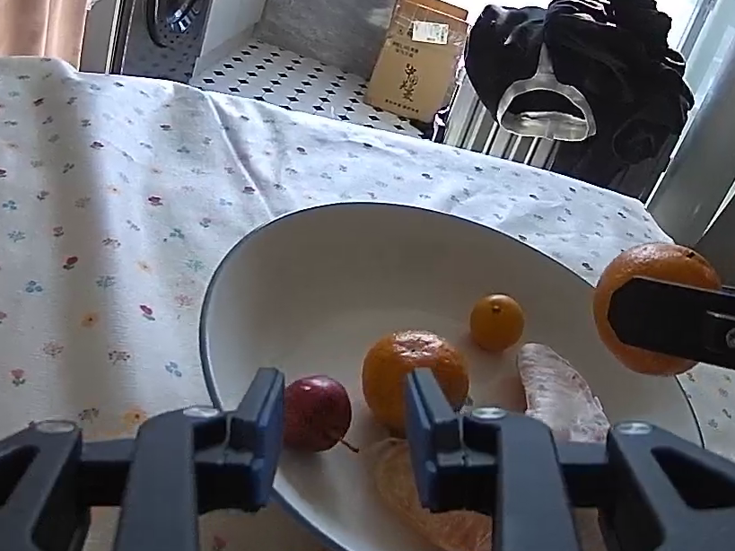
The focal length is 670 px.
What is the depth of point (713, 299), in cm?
15.2
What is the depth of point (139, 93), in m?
0.413
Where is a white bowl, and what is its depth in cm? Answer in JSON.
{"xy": [267, 256], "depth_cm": 26.2}
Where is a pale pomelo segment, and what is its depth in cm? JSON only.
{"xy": [564, 404], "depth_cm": 25.2}
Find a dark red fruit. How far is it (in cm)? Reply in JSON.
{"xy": [319, 413], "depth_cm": 21.2}
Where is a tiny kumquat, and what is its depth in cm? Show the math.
Pixel: (498, 320)
Opposite edges: (497, 294), (497, 354)
Span in pixels = 354 - 294 = 60 px
True span ~ 2.8 cm
Depth = focal length * true span / span in pixels = 670 * 2.8 / 60 = 31.3 cm
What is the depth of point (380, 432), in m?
0.238
